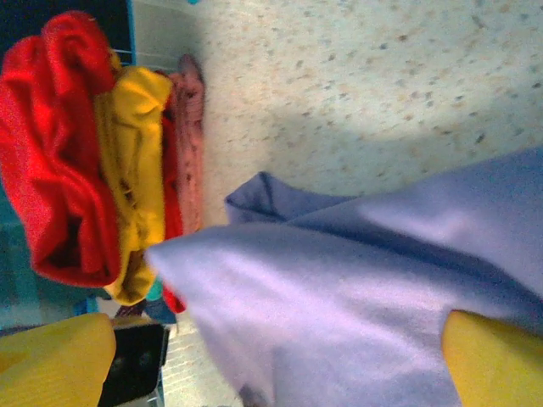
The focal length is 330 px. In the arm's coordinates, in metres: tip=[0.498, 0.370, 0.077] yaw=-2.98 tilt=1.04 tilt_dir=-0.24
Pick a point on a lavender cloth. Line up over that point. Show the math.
Lavender cloth: at (321, 297)
Spot straight below the gripper: (368, 301)
Offset right in the picture ≈ -0.018 m
Offset up in the picture ≈ -0.003 m
Picture right, in the arm's axes = (cos(yaw), sin(yaw)) = (cos(-2.98), sin(-2.98)) = (-0.987, -0.161)
Picture up, in the arm's axes = (-sin(yaw), cos(yaw)) = (0.161, -0.987)
Move = offset right × picture right + offset up × picture up = -0.018 × (-0.987, -0.161) + (-0.003) × (0.161, -0.987) = (0.017, 0.006) m
New position = tip + move = (0.498, 0.370) + (0.017, 0.006) = (0.515, 0.376) m
Distance to move = √(0.017² + 0.006²) = 0.018 m
Lined up before moving (within 0.02 m)? 0.018 < 0.02, so yes
